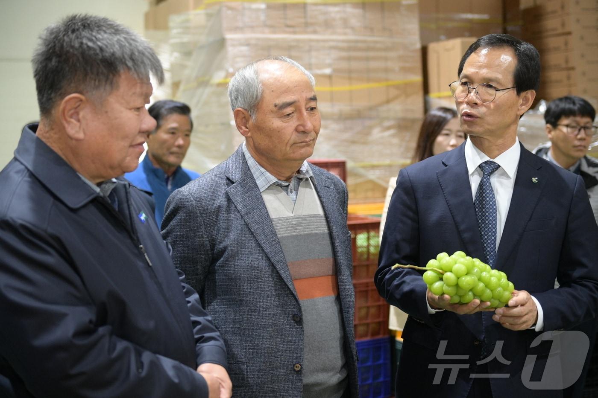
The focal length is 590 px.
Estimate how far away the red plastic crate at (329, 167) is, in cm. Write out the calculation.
Opposite edges: (308, 160), (347, 182)
Actual size ≈ 27.6 cm
Size in the image = √((347 − 308)² + (182 − 160)²) = 45 px
Depth = focal length × actual size / size in the image = 590 × 27.6 / 45 = 361.9 cm
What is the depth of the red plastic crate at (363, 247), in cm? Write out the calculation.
Opposite edges: (363, 216), (363, 280)
Actual size ≈ 35.3 cm
Size in the image = 280 − 216 = 64 px
Depth = focal length × actual size / size in the image = 590 × 35.3 / 64 = 325.4 cm
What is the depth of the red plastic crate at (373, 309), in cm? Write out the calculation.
Opposite edges: (370, 279), (371, 338)
Actual size ≈ 33.0 cm
Size in the image = √((371 − 370)² + (338 − 279)²) = 59 px
Depth = focal length × actual size / size in the image = 590 × 33.0 / 59 = 330.0 cm
